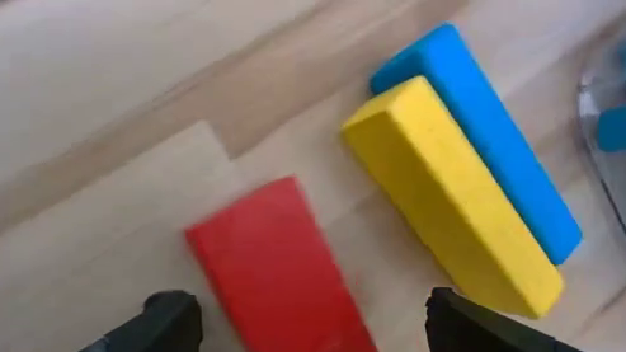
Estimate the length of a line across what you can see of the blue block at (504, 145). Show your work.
True span ≈ 6.2 cm
Edges: (403, 50), (566, 203)
Span in the image = sqrt((566 - 403)^2 + (203 - 50)^2) = 224 px
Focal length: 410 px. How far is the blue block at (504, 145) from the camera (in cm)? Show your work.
Depth = focal length * true span / span in the image = 410 * 6.2 / 224 = 11.3 cm
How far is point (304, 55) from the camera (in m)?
0.110
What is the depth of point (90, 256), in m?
0.095
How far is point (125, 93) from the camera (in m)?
0.096
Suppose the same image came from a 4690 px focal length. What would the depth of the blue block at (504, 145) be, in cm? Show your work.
Depth = focal length * true span / span in the image = 4690 * 6.2 / 224 = 129.8 cm
